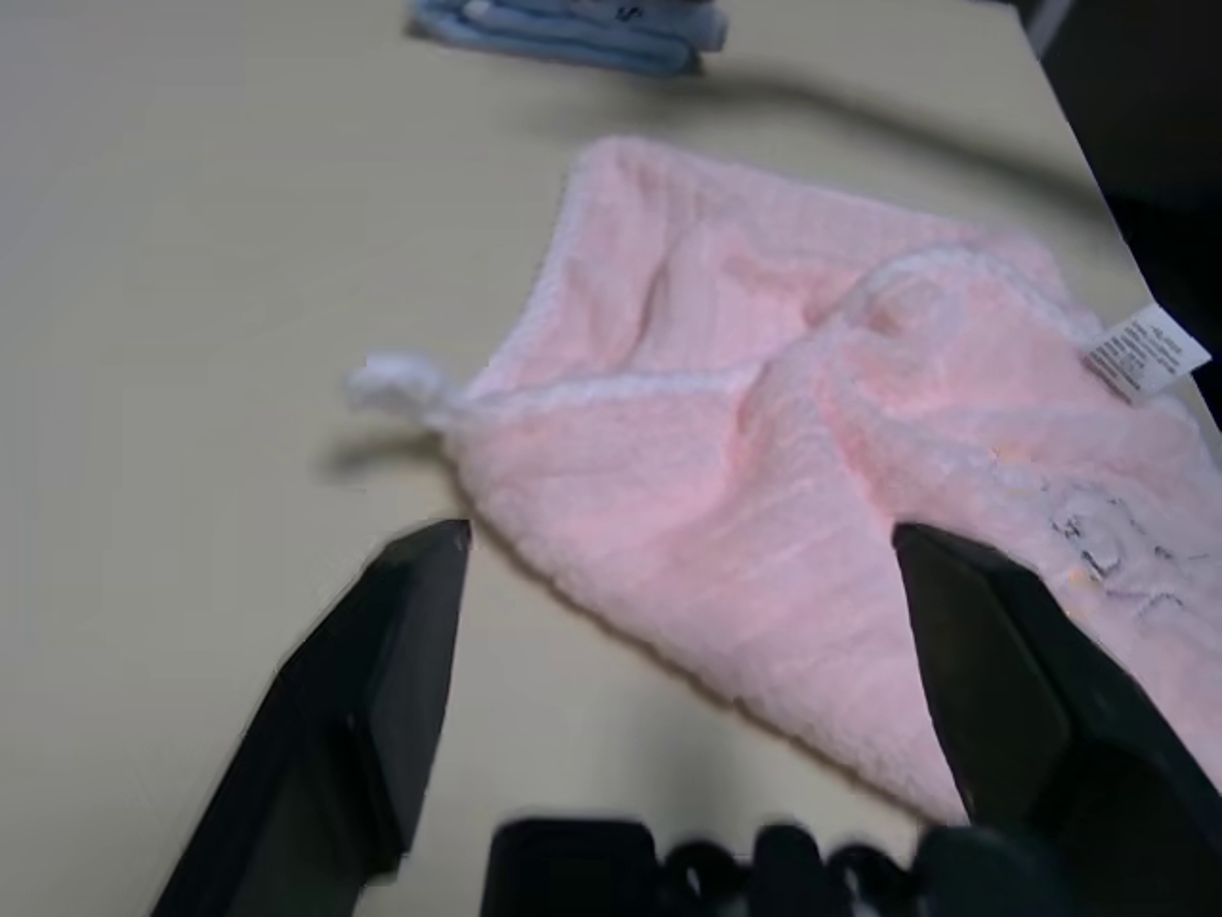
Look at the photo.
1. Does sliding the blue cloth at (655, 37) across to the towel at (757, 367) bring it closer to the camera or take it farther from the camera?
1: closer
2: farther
1: closer
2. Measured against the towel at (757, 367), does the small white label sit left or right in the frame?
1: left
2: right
2: right
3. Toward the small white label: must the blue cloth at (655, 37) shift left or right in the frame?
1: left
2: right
2: right
